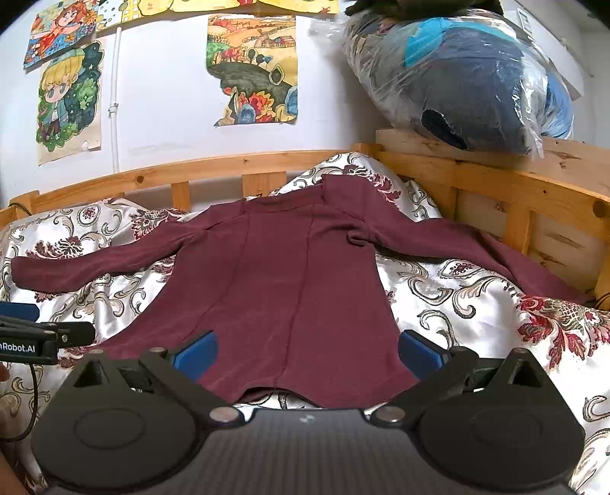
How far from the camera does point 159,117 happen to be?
61.5cm

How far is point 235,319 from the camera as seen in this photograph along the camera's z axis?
1.166 ft

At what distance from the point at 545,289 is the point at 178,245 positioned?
24.13 inches

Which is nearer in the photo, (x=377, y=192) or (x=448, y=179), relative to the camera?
(x=448, y=179)

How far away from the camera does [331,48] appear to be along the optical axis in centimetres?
65.7

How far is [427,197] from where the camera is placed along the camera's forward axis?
1.731 feet

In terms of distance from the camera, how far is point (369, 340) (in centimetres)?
29.3

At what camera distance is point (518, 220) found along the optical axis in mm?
351

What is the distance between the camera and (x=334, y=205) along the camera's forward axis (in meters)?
0.53

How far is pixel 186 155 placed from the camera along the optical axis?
0.68 metres

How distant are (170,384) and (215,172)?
2.235 ft

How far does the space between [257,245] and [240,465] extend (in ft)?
1.54

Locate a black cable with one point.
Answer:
(36, 398)

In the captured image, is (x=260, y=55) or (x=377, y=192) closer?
(x=377, y=192)

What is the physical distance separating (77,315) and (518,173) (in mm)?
750

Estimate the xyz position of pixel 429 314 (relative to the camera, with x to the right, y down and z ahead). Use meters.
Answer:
(0.136, 0.056, 0.294)

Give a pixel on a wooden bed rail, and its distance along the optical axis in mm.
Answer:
(496, 183), 377 mm

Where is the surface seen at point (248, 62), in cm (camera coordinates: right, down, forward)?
(-16.8, -55.9, 61.9)
